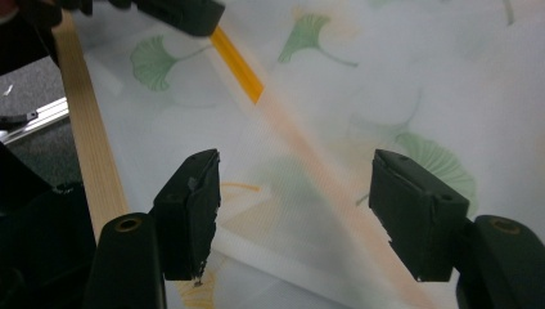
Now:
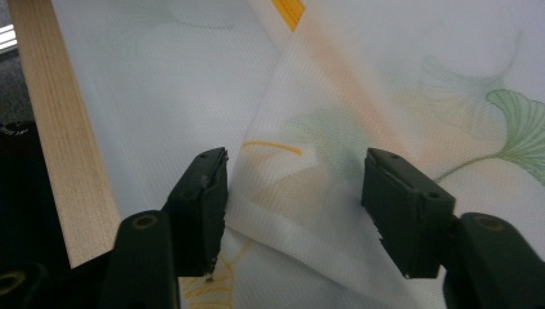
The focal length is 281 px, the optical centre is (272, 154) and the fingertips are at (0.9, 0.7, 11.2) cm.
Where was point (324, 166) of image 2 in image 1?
[276, 199]
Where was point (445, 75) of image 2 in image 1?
[366, 125]
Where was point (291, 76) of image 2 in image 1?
[254, 136]
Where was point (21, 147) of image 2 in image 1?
[67, 202]
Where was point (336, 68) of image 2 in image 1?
[286, 128]
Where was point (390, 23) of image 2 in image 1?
[325, 92]
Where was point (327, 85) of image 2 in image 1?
[279, 140]
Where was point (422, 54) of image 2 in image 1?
[348, 112]
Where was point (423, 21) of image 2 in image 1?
[349, 88]
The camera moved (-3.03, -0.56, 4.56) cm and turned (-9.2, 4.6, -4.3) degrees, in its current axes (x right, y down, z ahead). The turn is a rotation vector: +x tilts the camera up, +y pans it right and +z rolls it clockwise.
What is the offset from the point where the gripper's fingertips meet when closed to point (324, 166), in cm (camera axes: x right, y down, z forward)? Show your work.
Match in image 1: (276, 199)
Lens distortion: small
With the camera's turn undone = (276, 199) rotated by (9.2, -4.6, 4.3) degrees = (252, 153)
Shift in x = 252 - 324 = -72 px
Pixels from centre = 252 - 272 = -20 px
Depth = (focal length * move right - pixels from centre * move ahead) / shift = (281 * (-3.03) - (-20) * 4.56) / (-72) = (-851.43 - (-91.2)) / (-72) = -760.23 / (-72) = 10.6 cm
Right of the camera = (x - centre x) * depth / focal length = (324 - 272) * 10.6 / 281 = 2.0 cm
Down from the camera = (y - centre y) * depth / focal length = (166 - 154) * 10.6 / 281 = 0.5 cm
Offset = (right, down, depth) - fingertips = (2.0, 0.5, 10.6) - (0.9, 0.7, 11.2) = (1.1, -0.2, -0.6) cm
Between the fingers? yes
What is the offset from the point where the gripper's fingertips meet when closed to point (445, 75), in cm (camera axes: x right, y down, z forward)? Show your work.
Match in image 1: (366, 125)
Lens distortion: small
With the camera's turn undone = (366, 125) rotated by (9.2, -4.6, 4.3) degrees = (347, 86)
Shift in x = 347 - 445 = -98 px
Pixels from centre = 347 - 272 = 75 px
Depth = (focal length * move right - pixels from centre * move ahead) / shift = (281 * (-3.03) - 75 * 4.56) / (-98) = (-851.43 - 342) / (-98) = -1193.43 / (-98) = 12.2 cm
Right of the camera ~ 7.7 cm
Down from the camera ~ -3.4 cm
Offset = (right, down, depth) - fingertips = (7.7, -3.4, 12.2) - (0.9, 0.7, 11.2) = (6.8, -4.1, 1.0) cm
Between the fingers? no
